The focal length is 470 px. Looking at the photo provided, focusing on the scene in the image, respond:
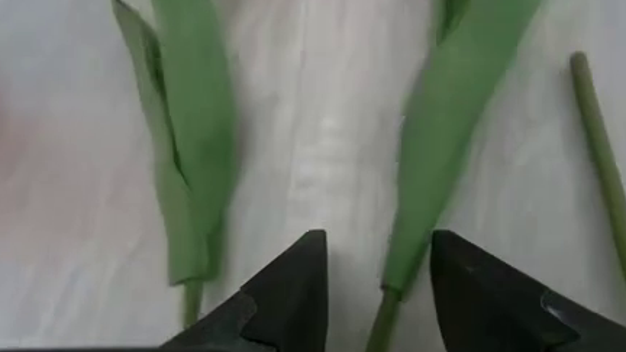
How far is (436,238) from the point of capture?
0.100 m

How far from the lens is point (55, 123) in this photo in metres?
0.138

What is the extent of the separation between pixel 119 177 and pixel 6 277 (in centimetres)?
3.7

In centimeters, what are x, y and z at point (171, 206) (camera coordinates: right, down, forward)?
(-3.5, 0.7, 11.7)

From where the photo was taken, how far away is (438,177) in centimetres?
11.3

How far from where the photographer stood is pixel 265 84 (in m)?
0.132

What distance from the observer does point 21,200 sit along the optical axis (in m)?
0.130

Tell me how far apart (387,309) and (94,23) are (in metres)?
0.124

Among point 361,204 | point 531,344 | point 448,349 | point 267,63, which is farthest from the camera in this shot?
point 267,63

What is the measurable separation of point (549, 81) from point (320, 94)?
6.1 centimetres

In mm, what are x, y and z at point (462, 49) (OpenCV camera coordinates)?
(41, -34, 124)

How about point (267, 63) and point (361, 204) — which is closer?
point (361, 204)

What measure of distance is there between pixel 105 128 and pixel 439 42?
0.316 feet

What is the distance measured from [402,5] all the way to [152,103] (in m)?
0.076

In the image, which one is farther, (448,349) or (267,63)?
(267,63)

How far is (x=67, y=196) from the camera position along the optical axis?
12.8cm

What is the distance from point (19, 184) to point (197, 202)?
0.055 m

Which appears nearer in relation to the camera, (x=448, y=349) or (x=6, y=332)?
(x=448, y=349)

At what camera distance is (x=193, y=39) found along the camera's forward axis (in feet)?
0.428

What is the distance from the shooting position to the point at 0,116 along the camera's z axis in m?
0.142

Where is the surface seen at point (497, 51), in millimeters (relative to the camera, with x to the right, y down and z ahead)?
(50, -34, 124)

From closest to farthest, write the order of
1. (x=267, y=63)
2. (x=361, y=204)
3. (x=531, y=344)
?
(x=531, y=344)
(x=361, y=204)
(x=267, y=63)

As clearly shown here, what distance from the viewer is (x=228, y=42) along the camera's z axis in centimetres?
13.9
